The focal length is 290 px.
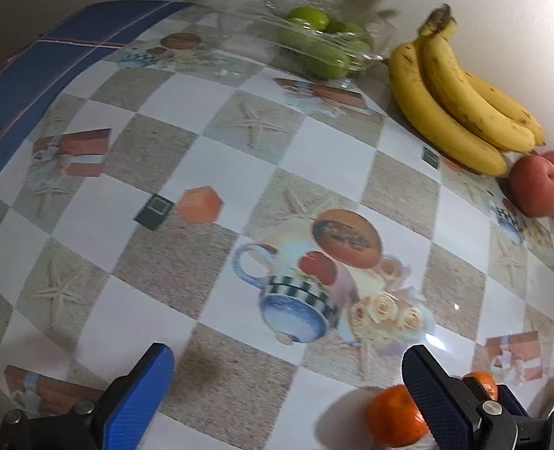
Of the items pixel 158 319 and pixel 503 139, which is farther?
pixel 503 139

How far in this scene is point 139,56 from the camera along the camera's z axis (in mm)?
262

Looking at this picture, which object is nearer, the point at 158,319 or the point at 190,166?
the point at 158,319

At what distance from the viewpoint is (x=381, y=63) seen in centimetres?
31.9

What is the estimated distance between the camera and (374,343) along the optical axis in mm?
169

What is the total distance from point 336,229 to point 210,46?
10.03 inches

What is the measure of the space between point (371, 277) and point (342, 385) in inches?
2.96

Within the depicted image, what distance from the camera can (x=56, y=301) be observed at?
0.495 feet

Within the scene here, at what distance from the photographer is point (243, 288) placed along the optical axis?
0.571 feet

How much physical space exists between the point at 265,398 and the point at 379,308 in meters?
0.09

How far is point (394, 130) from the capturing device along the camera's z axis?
10.08 inches

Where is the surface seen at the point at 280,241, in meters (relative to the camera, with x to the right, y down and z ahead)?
(0.002, 0.011, 0.191)

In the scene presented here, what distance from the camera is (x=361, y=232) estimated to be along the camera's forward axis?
0.20 metres

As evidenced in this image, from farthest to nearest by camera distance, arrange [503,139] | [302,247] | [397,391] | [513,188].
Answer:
[513,188] > [503,139] > [302,247] > [397,391]

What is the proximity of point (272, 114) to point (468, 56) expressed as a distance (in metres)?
0.27

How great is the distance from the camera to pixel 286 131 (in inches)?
9.09

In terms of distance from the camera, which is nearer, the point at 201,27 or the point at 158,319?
the point at 158,319

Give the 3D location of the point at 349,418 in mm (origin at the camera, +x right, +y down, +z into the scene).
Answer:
(45, 118, 146)

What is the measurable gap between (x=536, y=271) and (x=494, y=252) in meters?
0.08

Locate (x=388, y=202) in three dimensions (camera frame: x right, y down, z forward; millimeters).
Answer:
(86, -19, 216)

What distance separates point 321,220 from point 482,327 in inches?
6.33

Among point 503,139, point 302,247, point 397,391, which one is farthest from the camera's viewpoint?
point 503,139

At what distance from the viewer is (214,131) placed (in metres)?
0.22
